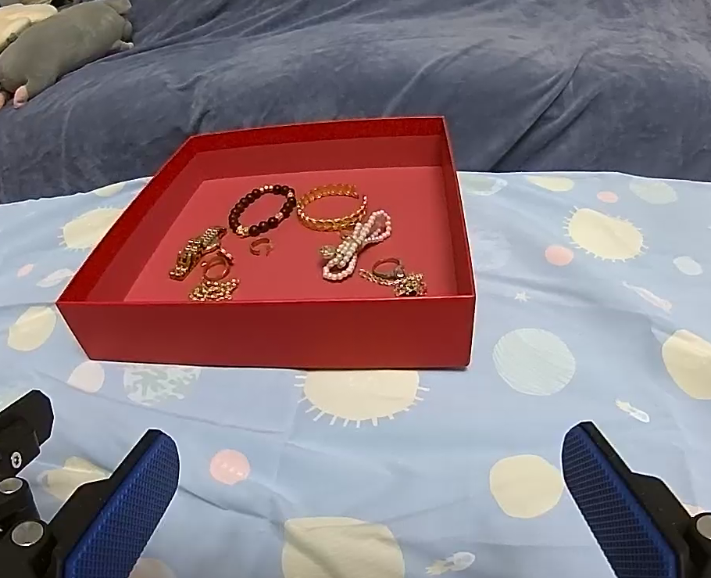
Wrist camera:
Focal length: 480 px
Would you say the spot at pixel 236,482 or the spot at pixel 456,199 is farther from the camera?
The spot at pixel 456,199, it's more distant.
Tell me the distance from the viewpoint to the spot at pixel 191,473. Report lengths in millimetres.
Close to 211 mm.
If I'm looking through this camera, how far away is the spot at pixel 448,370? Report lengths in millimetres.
The spot at pixel 448,370 sits about 253 mm away.
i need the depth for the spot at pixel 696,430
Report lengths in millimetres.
Maybe 199 mm.
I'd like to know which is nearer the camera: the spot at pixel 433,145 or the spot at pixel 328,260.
Should be the spot at pixel 328,260.
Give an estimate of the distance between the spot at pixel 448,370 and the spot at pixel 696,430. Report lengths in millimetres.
Best guess: 143 mm.
